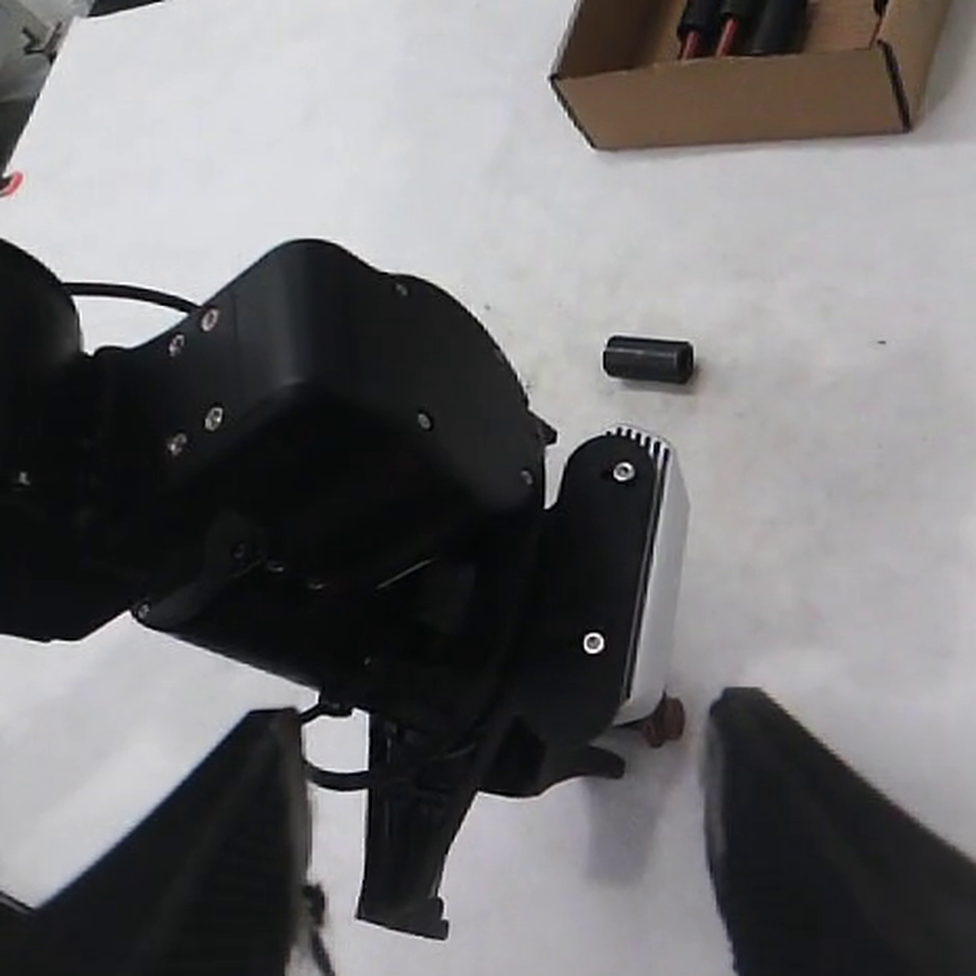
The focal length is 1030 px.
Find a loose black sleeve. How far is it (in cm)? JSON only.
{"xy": [650, 363], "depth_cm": 41.8}
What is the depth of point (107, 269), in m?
0.685
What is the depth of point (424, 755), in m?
0.280
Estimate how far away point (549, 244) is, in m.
0.491
